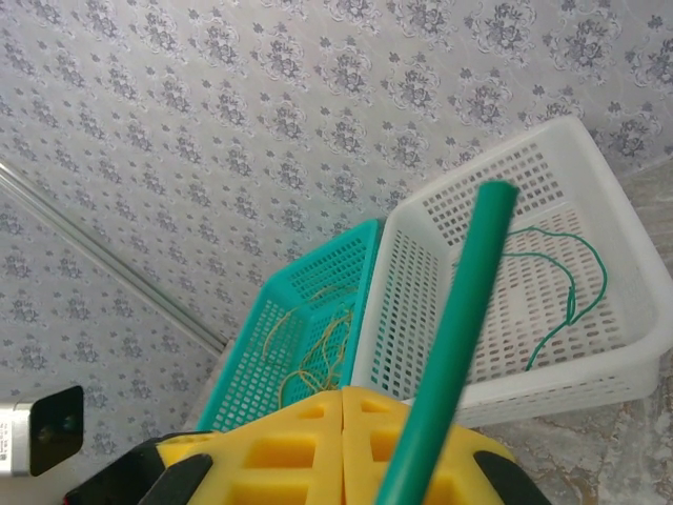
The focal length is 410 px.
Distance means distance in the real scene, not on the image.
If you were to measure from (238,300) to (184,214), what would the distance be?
22.8 centimetres

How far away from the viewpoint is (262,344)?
66.2 centimetres

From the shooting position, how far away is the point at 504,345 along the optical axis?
1.405 ft

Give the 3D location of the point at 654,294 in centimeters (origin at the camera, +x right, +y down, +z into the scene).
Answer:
(20.3, 2.6, 26.0)

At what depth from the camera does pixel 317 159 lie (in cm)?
61.1

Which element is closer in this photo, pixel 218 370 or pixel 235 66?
pixel 235 66

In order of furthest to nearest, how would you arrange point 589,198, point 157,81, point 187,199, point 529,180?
1. point 187,199
2. point 157,81
3. point 529,180
4. point 589,198

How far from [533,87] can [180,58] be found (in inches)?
18.04

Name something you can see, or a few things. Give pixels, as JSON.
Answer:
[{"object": "held green cable", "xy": [461, 316]}]

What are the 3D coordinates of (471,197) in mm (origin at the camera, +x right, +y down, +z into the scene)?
(182, -76, 560)

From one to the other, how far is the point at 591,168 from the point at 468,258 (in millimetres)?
414

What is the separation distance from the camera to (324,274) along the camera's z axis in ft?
2.31

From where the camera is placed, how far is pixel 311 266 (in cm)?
70.7

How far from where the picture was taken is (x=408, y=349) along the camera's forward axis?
17.82 inches

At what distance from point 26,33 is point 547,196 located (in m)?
0.77

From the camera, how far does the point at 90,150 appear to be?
711 millimetres

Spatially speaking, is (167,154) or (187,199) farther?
(187,199)

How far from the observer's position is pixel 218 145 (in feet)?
2.09
